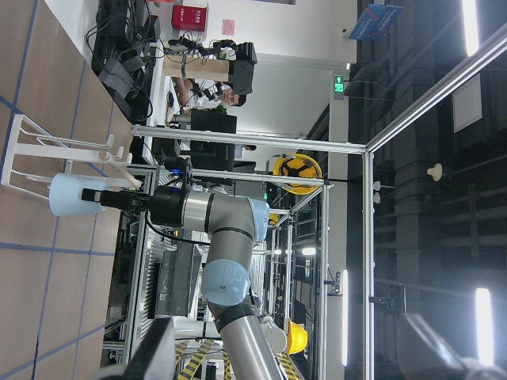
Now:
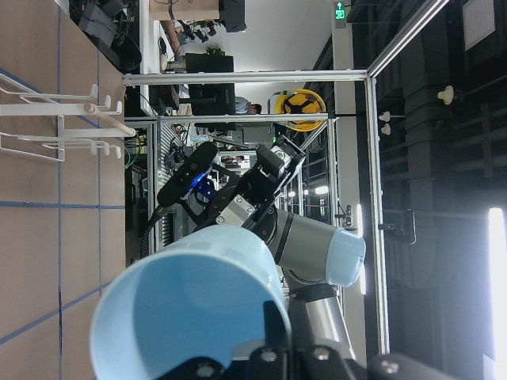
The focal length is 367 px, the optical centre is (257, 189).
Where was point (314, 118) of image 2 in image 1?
[309, 182]
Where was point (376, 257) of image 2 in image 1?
[365, 330]
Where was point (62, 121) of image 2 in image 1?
[71, 165]
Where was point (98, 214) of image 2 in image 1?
[88, 261]
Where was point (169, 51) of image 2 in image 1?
[176, 105]
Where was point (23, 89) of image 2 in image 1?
[40, 131]
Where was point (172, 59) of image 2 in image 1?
[178, 113]
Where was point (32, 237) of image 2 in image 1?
[20, 281]
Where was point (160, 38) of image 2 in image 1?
[169, 92]
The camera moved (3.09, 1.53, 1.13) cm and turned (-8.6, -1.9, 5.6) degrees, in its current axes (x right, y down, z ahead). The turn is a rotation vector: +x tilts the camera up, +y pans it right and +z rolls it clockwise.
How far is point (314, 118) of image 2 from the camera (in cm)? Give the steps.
In image 1: (309, 182)
Lens distortion: small
Without the rotation = (309, 182) rotated by (8.6, 1.9, -5.6) degrees = (319, 120)
Disparity in x = 319 - 314 = 5 px, too small to triangulate
Depth ≈ 190.0 cm
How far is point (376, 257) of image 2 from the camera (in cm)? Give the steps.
In image 1: (365, 330)
Lens distortion: small
Without the rotation = (365, 330) rotated by (8.6, 1.9, -5.6) degrees = (384, 260)
Disparity in x = 384 - 376 = 8 px, too small to triangulate
Depth ≈ 134.2 cm
